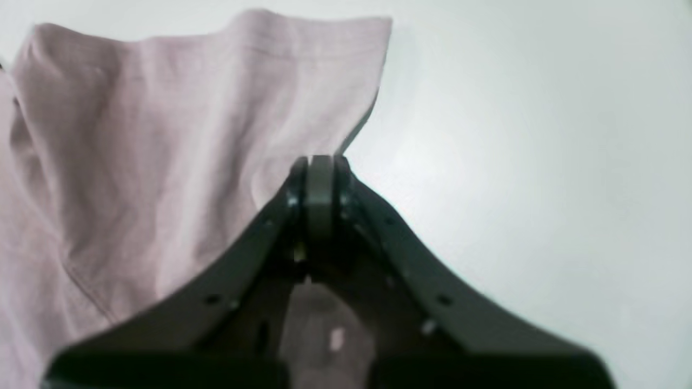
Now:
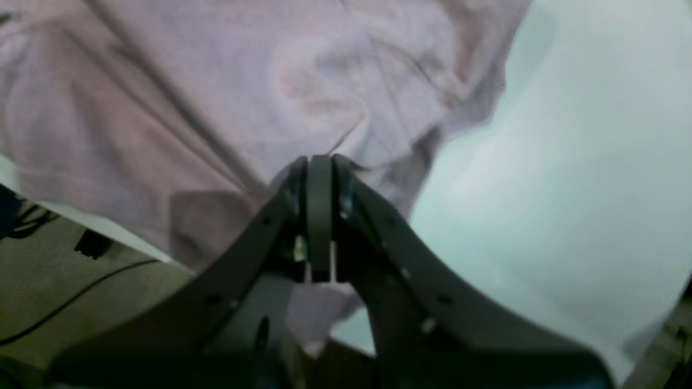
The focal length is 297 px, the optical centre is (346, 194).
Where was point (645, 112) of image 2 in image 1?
out of view
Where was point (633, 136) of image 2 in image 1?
out of view
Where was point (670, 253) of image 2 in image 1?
out of view
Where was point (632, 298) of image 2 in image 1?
out of view
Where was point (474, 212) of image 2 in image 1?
out of view
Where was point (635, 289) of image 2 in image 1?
out of view
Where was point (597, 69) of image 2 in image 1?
out of view
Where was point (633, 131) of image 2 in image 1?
out of view
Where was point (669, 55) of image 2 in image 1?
out of view
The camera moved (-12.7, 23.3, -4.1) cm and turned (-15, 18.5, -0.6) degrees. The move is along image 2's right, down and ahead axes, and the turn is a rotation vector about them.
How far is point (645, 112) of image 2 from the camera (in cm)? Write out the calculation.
In image 1: out of view, so can't triangulate
Estimated depth ≈ 22.0 cm
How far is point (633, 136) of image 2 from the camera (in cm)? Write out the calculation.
In image 1: out of view, so can't triangulate
Estimated depth ≈ 22.3 cm
